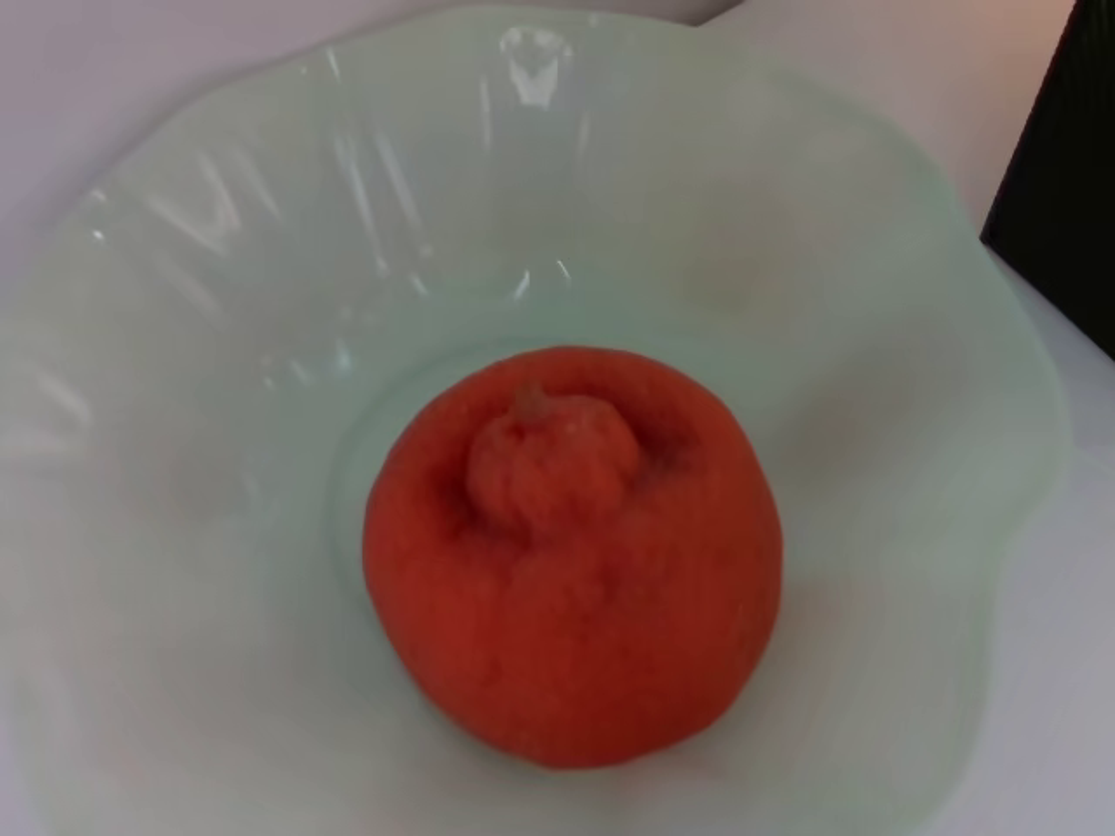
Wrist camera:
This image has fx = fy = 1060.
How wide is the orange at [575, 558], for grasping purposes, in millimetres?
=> Roughly 78 mm.
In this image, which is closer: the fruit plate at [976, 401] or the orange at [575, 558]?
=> Should be the orange.
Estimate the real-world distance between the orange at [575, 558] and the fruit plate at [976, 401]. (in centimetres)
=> My estimate is 9.0 cm.
